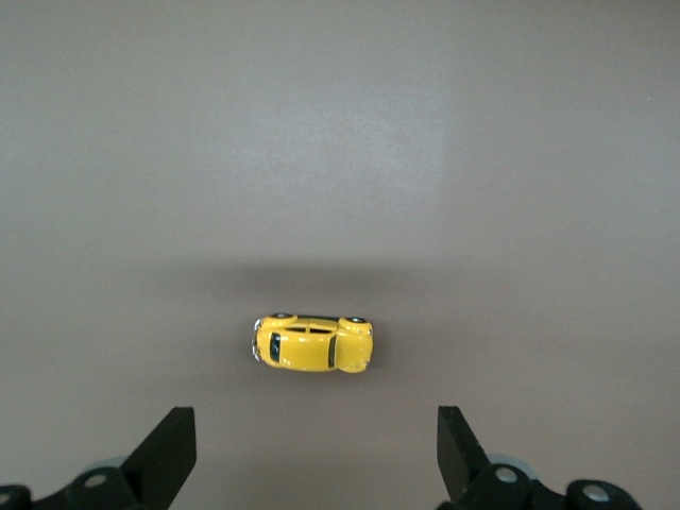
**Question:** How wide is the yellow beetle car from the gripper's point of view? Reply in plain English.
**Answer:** Something like 1.9 inches.

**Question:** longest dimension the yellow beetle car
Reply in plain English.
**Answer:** Approximately 4.3 inches.

